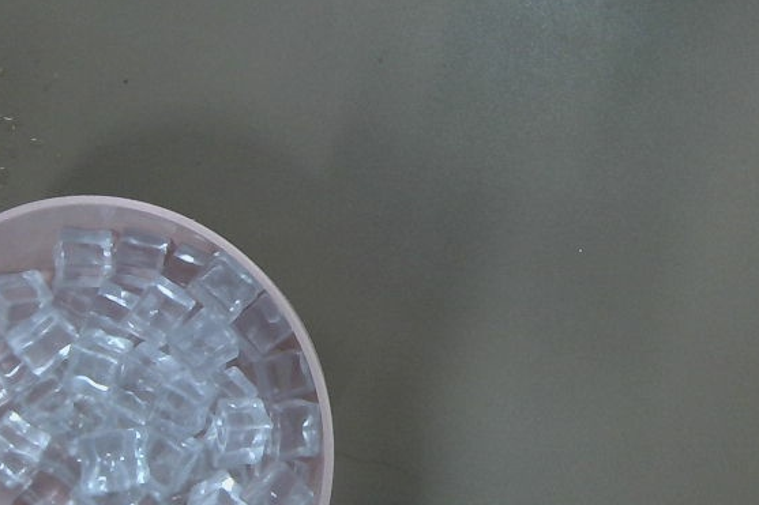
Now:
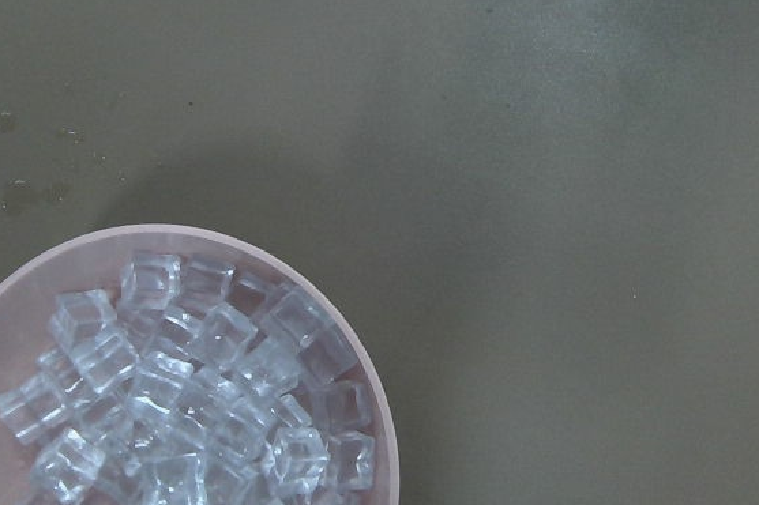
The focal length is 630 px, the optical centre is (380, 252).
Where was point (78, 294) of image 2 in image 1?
[12, 276]
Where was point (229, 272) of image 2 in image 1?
[164, 246]
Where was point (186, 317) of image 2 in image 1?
[123, 294]
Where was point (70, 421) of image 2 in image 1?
[11, 404]
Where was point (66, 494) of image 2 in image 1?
[11, 478]
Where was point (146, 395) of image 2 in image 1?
[84, 373]
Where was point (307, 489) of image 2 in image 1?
[253, 459]
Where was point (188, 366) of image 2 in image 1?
[127, 342]
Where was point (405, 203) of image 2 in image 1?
[347, 170]
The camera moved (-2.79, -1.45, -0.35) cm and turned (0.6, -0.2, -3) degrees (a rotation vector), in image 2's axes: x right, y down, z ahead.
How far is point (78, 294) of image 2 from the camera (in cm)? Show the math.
Match in image 1: (12, 276)
Lens distortion: small
Without the rotation = (12, 276) rotated by (-0.6, 0.2, 3) degrees = (14, 263)
Shift in x = 14 - 78 = -64 px
Pixels from centre = 14 - 380 = -366 px
Depth = (focal length · move right - pixels from centre · move ahead) / shift = (630 · (-2.79) - (-366) · (-0.35)) / (-64) = (-1757.7 - 128.1) / (-64) = -1885.8 / (-64) = 29.5 cm
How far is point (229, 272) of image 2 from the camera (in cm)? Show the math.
Match in image 1: (164, 246)
Lens distortion: small
Without the rotation = (164, 246) rotated by (-0.6, 0.2, 3) degrees = (167, 241)
Shift in x = 167 - 229 = -62 px
Pixels from centre = 167 - 380 = -213 px
Depth = (focal length · move right - pixels from centre · move ahead) / shift = (630 · (-2.79) - (-213) · (-0.35)) / (-62) = (-1757.7 - 74.55) / (-62) = -1832.25 / (-62) = 29.6 cm
